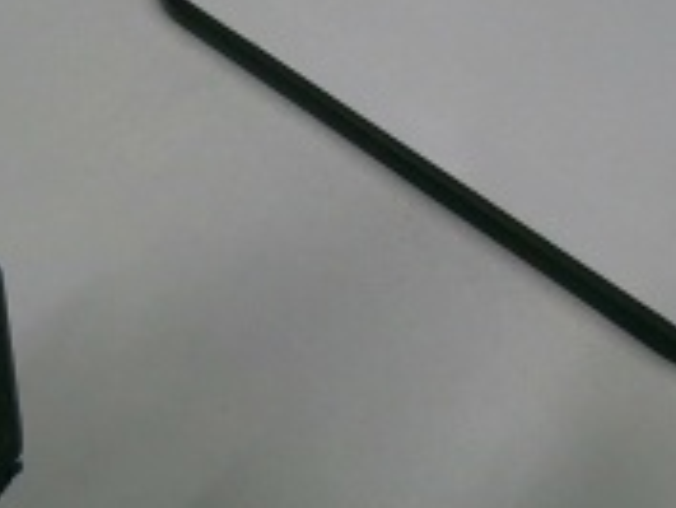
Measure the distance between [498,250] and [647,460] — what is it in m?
0.05

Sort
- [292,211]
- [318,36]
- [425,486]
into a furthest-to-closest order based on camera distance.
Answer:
[318,36]
[292,211]
[425,486]

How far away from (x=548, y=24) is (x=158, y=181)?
10.1 centimetres

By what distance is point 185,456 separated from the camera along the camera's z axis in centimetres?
13.1

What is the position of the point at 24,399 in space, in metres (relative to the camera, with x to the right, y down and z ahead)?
(-0.050, 0.023, 0.134)

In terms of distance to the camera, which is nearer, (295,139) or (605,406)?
(605,406)

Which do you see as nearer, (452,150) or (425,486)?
(425,486)

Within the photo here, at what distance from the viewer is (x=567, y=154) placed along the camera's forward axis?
0.565 ft

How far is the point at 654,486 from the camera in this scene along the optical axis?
134 mm

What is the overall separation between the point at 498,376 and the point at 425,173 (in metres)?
0.04

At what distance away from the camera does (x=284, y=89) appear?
0.18 metres

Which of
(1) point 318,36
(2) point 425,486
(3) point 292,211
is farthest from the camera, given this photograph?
(1) point 318,36

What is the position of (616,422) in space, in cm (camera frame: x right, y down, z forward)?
(4.7, 2.8, 14.0)

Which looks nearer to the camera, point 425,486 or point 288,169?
point 425,486

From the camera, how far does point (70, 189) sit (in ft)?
0.53

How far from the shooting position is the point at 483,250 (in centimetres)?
15.8

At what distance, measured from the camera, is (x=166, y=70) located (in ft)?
0.59

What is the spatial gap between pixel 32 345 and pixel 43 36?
3.13 inches

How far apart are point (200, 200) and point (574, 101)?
85 millimetres

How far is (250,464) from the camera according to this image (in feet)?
0.43

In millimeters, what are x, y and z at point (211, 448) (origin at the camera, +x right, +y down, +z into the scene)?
(-20, 31, 132)

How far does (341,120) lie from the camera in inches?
6.83

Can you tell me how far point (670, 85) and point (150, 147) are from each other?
0.12 metres
